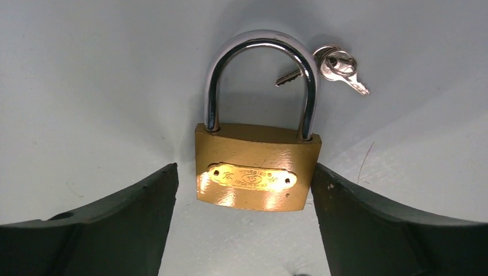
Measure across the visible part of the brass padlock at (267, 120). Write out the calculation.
Physical span ≈ 5.4 cm
Endpoints: (204, 120), (312, 120)
Span in pixels = 312 - 204 = 108 px
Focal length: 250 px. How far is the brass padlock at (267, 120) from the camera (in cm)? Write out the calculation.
Distance from the camera = focal length * physical span / span in pixels = 250 * 5.4 / 108 = 12.5 cm
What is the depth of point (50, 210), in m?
0.190
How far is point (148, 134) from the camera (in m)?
0.146
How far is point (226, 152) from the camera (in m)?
0.129
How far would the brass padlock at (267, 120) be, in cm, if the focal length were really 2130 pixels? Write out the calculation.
Distance from the camera = focal length * physical span / span in pixels = 2130 * 5.4 / 108 = 106.5 cm
